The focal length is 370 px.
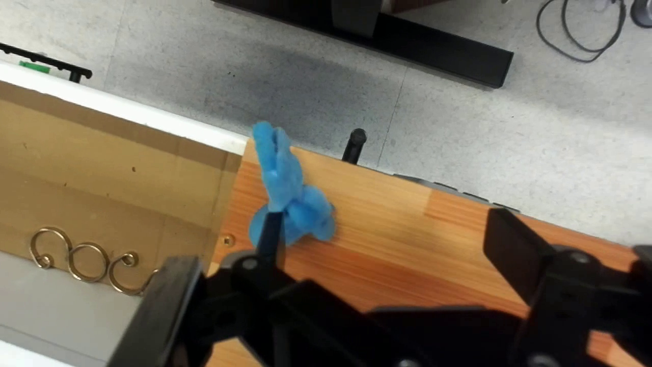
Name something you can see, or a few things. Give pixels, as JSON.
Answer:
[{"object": "toy", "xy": [282, 179]}]

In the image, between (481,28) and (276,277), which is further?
(481,28)

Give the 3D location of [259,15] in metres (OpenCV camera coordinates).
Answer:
(-0.138, -0.351, 0.777)

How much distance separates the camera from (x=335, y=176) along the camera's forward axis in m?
0.22

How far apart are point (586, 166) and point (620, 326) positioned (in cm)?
77.1

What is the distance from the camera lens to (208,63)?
2.658 ft

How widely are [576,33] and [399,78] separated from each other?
1.154 ft

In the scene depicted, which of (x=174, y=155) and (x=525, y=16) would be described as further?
(x=525, y=16)

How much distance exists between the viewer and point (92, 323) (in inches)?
11.31

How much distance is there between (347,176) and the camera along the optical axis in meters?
0.22

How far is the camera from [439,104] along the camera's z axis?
30.22 inches

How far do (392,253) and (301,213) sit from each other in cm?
6.7

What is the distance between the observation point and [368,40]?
2.470 feet

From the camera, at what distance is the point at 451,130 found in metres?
0.77

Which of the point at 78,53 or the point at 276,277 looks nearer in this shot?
the point at 276,277

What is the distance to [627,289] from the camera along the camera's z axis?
0.11 metres

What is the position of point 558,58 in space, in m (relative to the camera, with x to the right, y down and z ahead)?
(0.460, -0.250, 0.742)

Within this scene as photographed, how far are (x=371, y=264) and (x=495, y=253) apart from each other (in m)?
0.08
